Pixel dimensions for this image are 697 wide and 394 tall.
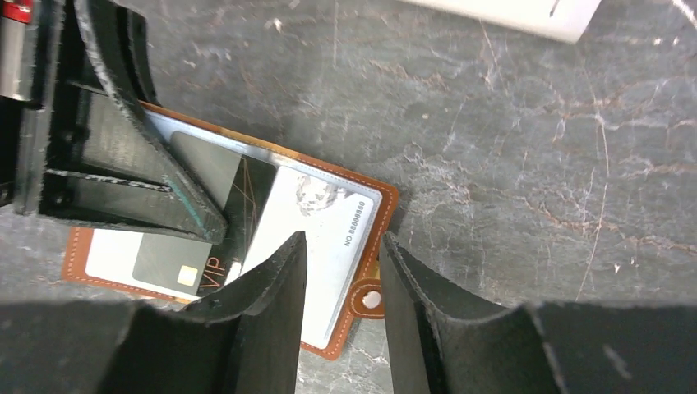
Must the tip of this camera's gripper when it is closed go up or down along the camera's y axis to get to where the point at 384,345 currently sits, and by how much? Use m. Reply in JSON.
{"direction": "down", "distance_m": 0.066}

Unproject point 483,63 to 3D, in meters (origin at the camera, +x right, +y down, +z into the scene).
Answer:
(0.076, -0.075, 0.196)

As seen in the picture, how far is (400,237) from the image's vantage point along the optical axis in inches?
7.94

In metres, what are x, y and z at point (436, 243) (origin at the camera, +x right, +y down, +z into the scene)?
(0.049, 0.025, 0.195)

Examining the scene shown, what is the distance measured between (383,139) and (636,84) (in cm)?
12.8

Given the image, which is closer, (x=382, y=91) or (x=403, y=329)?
(x=403, y=329)

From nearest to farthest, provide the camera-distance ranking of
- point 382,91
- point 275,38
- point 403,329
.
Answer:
point 403,329, point 382,91, point 275,38

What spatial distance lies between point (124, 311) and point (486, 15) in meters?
0.200

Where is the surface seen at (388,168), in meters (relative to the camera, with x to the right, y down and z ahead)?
(0.024, -0.017, 0.207)

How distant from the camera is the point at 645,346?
3.1 cm

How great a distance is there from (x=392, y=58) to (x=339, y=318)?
0.155 m

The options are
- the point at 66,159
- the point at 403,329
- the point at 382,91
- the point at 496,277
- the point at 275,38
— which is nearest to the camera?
the point at 403,329

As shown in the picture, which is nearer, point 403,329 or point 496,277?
point 403,329

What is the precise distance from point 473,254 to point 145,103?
0.182 meters

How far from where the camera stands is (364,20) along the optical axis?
0.221 metres

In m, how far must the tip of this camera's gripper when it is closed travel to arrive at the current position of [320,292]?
0.056

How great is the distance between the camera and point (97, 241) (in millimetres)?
181

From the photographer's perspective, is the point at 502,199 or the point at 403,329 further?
the point at 502,199

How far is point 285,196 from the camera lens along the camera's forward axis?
0.189 metres

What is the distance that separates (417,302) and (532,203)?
135 millimetres

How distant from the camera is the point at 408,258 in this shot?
0.109m

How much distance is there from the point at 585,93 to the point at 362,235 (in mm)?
135

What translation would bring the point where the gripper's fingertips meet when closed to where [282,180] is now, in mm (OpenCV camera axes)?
(-32, -26, 37)

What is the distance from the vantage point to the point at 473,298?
79mm

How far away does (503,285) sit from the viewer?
183 mm

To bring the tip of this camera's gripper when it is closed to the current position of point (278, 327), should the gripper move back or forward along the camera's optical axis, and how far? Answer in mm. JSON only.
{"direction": "back", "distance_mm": 68}

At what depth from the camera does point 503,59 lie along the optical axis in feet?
0.633
